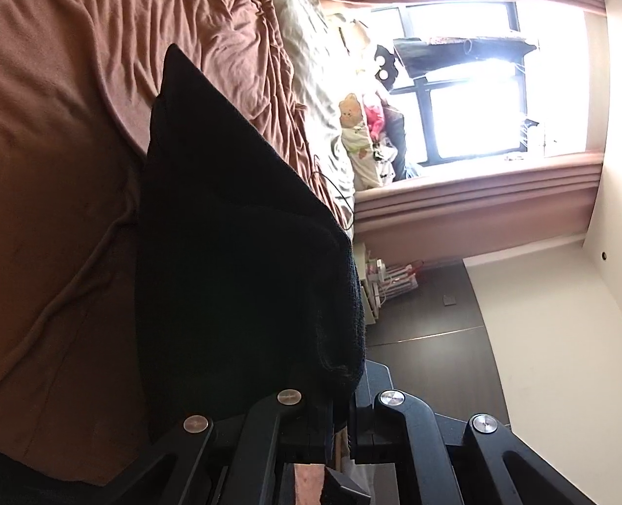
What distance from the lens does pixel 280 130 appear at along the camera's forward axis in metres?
0.706

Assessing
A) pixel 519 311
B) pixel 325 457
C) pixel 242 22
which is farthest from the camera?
pixel 519 311

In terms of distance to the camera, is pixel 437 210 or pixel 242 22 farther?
pixel 437 210

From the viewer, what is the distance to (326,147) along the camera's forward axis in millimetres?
1259

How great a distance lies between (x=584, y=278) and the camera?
1.690 m

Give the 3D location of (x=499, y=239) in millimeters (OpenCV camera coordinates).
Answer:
(1441, -111, 2000)

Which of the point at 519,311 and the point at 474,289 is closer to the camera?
the point at 519,311

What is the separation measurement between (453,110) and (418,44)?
969mm

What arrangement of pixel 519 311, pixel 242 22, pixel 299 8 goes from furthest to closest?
1. pixel 519 311
2. pixel 299 8
3. pixel 242 22

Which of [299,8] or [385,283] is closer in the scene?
[299,8]

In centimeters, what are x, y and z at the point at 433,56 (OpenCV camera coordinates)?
(76.8, -129.8, 156.1)

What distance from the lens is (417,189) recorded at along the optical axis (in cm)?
181.4

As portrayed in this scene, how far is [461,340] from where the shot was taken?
5.742 feet

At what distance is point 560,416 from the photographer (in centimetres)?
112.3

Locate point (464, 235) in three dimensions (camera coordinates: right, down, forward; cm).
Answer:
(111.6, -12.8, 200.4)

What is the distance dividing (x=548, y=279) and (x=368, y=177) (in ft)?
5.388

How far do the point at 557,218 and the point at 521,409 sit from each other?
4.927 ft

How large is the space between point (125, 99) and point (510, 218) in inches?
91.00

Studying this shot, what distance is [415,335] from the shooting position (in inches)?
75.19

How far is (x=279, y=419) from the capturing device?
0.232ft

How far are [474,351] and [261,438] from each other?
200.3 centimetres

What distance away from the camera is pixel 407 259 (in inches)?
84.74

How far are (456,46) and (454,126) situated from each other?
3.420 ft
